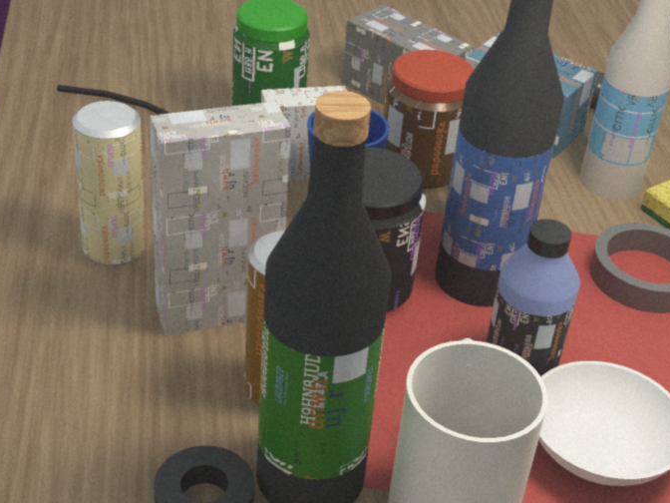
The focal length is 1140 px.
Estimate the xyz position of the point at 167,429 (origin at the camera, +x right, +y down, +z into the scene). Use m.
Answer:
(-0.121, 0.129, 0.827)

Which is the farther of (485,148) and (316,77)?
(316,77)

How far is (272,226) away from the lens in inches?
34.26

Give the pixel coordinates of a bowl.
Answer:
[611, 423]

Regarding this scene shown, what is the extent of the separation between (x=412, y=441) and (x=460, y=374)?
0.07m

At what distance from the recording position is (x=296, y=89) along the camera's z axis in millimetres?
1055

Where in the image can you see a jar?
(268, 49)

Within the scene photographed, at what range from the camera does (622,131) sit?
1053 mm

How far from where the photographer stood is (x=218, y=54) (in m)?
1.27

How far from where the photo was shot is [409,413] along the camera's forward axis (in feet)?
2.34

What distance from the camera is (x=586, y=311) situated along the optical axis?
96.4 centimetres

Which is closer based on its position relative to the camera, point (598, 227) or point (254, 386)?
point (254, 386)

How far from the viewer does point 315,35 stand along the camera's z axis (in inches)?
51.93

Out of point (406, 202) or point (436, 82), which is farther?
point (436, 82)

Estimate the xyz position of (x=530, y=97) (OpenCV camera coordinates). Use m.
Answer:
(0.144, -0.114, 0.841)

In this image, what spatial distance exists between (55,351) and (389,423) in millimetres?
263

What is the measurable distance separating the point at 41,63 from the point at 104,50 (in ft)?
0.23

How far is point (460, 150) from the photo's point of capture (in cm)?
89.4

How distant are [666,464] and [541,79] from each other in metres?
0.29
